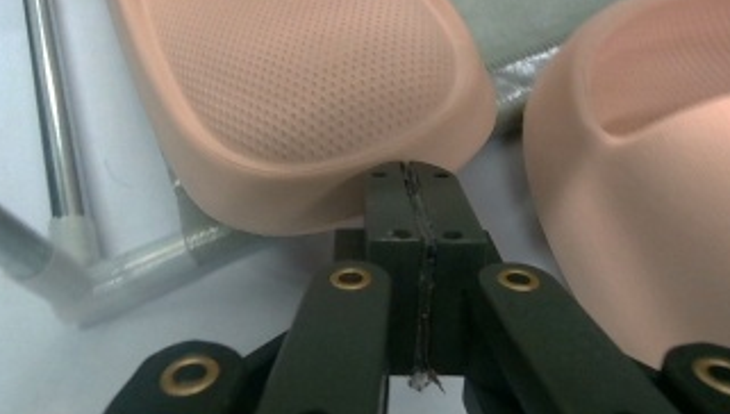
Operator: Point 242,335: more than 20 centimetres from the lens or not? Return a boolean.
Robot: False
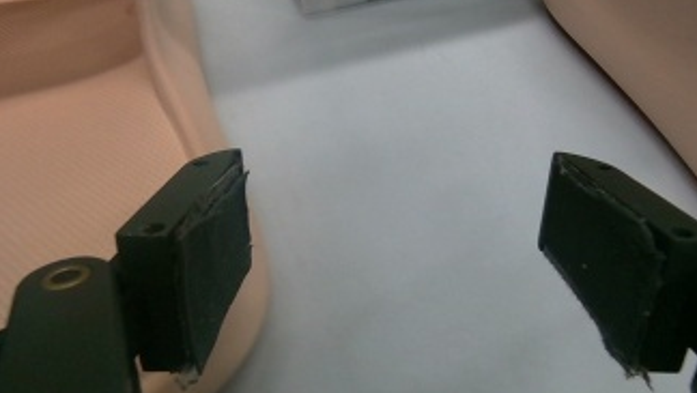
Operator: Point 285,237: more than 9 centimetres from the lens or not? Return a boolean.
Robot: True
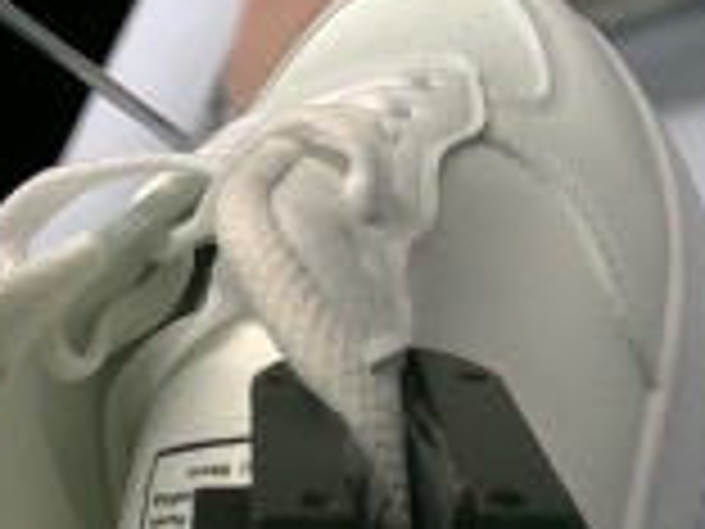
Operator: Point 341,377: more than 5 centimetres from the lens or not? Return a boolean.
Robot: True
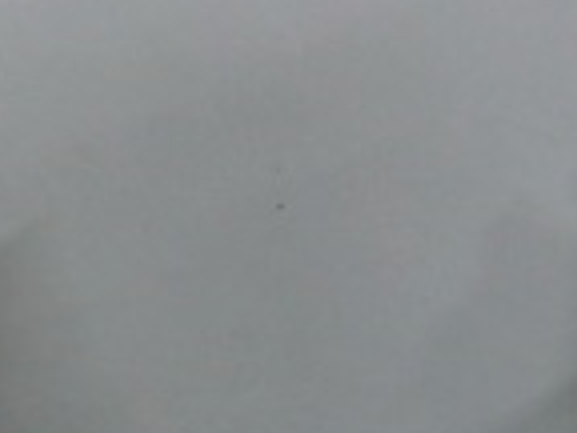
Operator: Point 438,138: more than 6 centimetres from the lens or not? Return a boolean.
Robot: True
